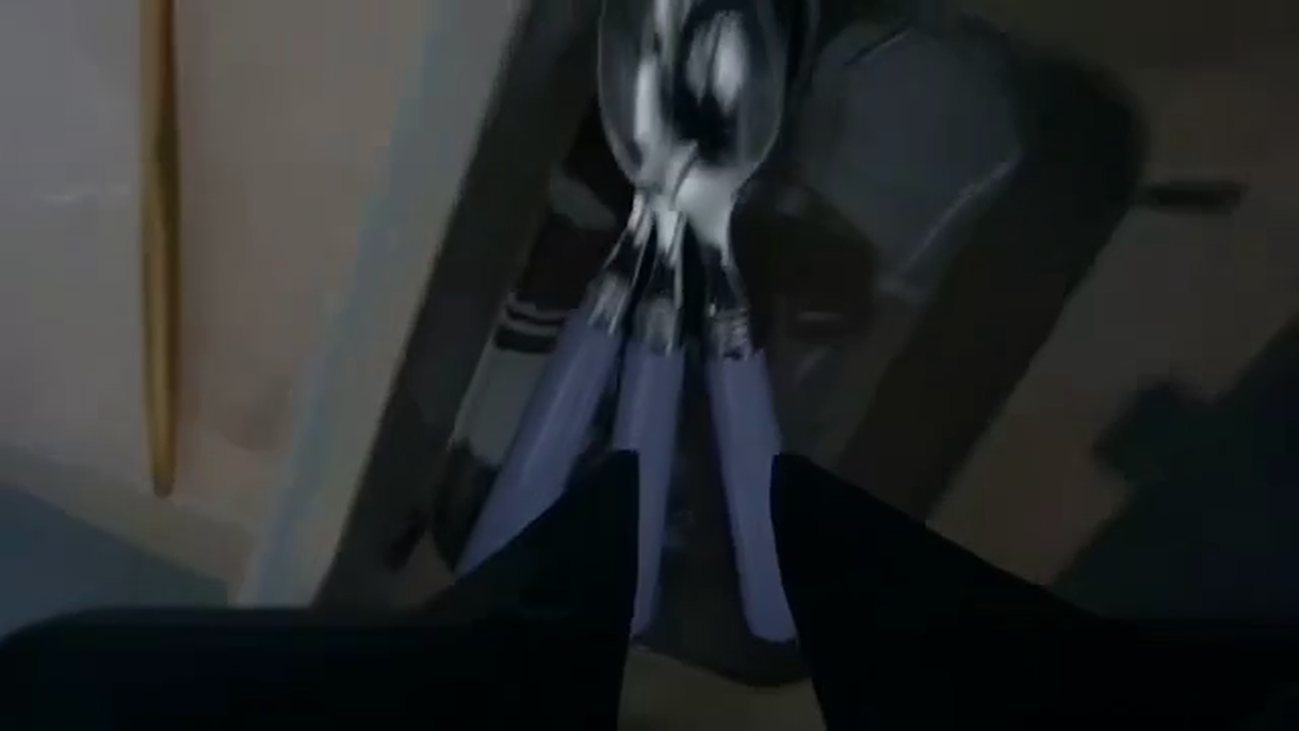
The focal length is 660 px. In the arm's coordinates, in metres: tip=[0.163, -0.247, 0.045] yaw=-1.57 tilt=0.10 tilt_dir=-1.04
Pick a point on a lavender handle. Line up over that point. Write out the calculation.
Lavender handle: at (737, 374)
Where the gripper would land: (673, 376)
Gap right in the image ≈ 0.011 m
Gap up in the image ≈ 0.008 m
Image right, in the arm's axes = (cos(yaw), sin(yaw)) = (cos(-1.57), sin(-1.57)) = (0.001, -1.000)
Image up, in the arm's axes = (-sin(yaw), cos(yaw)) = (1.000, 0.001)
Move = gap right × image right + gap up × image up = 0.011 × (0.001, -1.000) + 0.008 × (1.000, 0.001) = (0.008, -0.011) m
Target = tip + move = (0.163, -0.247) + (0.008, -0.011) = (0.171, -0.258) m
Length of the move = √(0.008² + (-0.011)²) = 0.014 m
Already lined up (within 0.02 m)? 0.014 < 0.02, so yes
